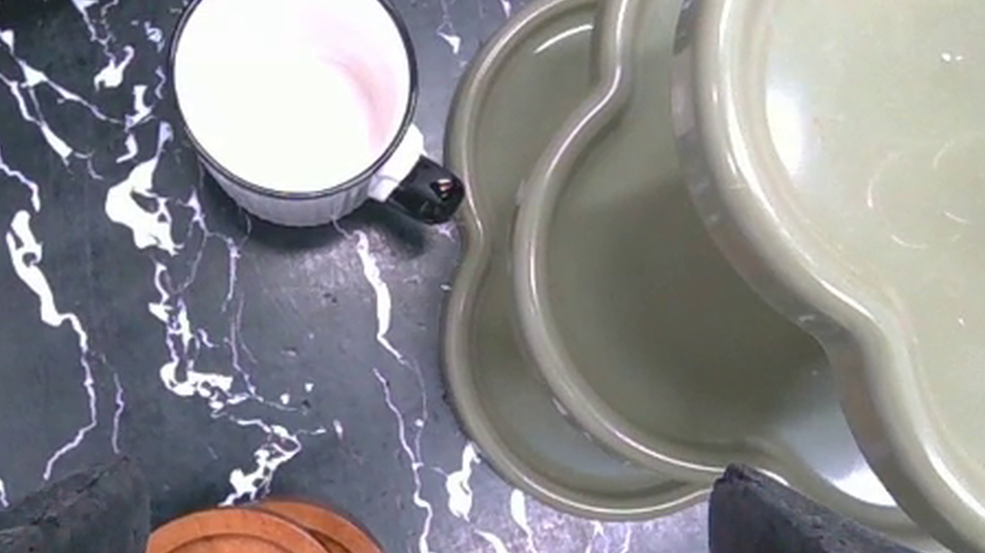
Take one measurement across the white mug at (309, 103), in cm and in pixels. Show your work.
Actual span ≈ 8.4 cm
Endpoints: (194, 145), (415, 66)
Apparent span = √((415 - 194)² + (145 - 66)²) = 235 px
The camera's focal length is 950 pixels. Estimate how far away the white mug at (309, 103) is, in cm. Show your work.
Depth = focal length · actual span / apparent span = 950 · 8.4 / 235 = 34.0 cm
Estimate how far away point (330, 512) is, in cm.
41.6
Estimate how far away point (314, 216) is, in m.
0.399
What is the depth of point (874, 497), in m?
0.301
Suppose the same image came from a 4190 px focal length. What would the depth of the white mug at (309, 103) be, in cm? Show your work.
Depth = focal length · actual span / apparent span = 4190 · 8.4 / 235 = 149.8 cm
